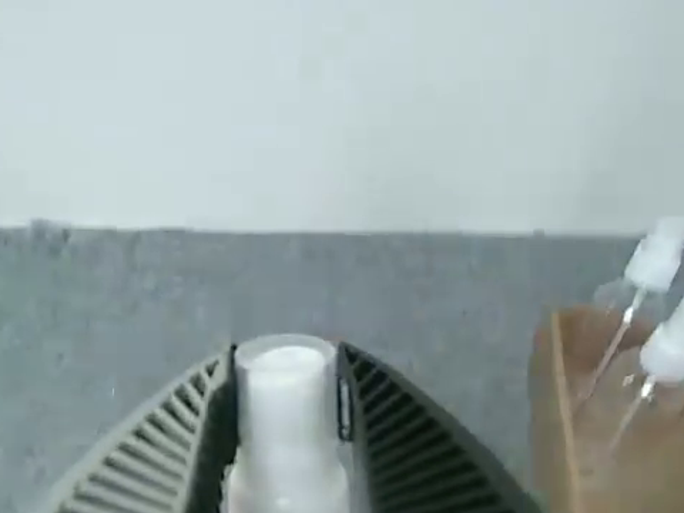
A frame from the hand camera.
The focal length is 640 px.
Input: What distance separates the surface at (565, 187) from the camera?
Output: 0.487 meters, roughly.
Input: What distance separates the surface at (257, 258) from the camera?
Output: 0.451 meters, roughly.
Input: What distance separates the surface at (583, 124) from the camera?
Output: 0.461 meters, roughly.
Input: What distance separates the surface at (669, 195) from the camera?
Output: 0.501 meters, roughly.
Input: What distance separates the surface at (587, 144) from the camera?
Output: 0.470 meters, roughly.
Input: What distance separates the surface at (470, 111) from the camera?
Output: 0.452 meters, roughly.
